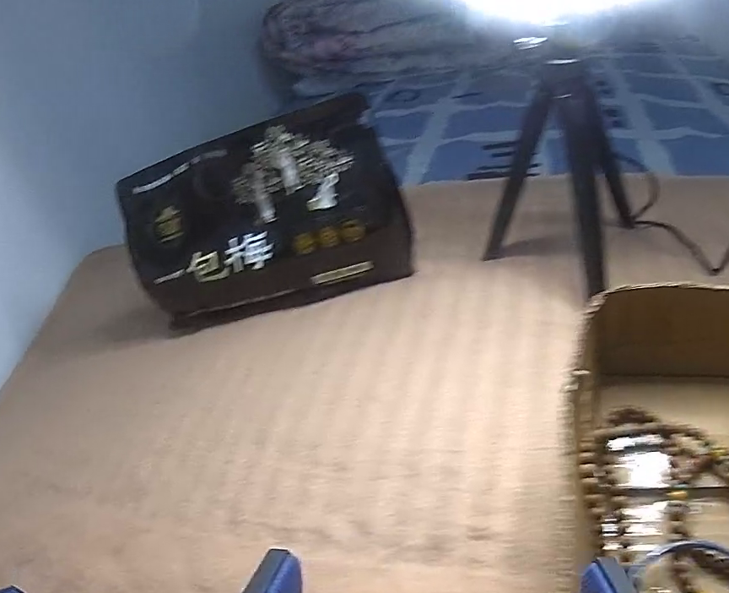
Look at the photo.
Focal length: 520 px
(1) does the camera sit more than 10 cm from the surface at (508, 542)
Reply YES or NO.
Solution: YES.
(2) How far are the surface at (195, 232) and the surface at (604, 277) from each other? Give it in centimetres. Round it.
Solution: ~32 cm.
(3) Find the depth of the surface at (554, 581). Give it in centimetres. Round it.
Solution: ~20 cm.
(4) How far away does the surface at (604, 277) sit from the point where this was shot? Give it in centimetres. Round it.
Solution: ~32 cm.
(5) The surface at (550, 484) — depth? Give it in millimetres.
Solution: ~241 mm.
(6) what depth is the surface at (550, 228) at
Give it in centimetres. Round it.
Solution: ~43 cm.
